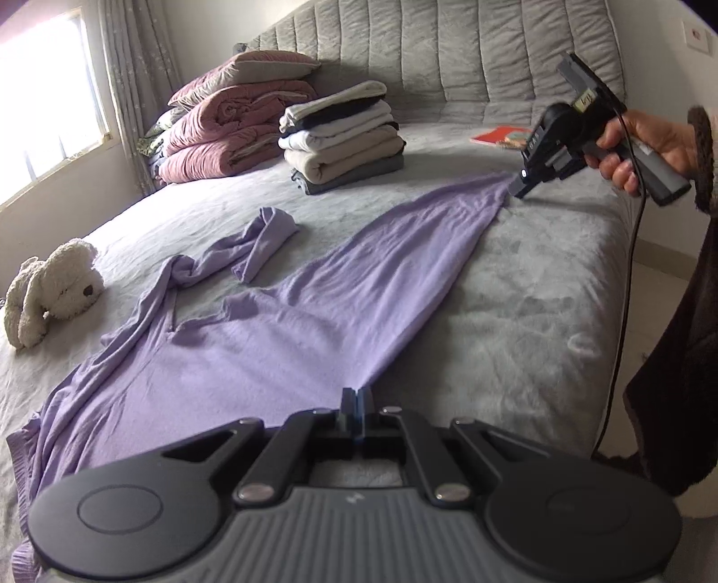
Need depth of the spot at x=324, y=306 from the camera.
approximately 27.2 centimetres

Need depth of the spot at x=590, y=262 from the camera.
approximately 24.1 centimetres

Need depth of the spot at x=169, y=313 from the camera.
approximately 31.7 centimetres

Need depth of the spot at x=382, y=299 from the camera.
approximately 26.0 centimetres

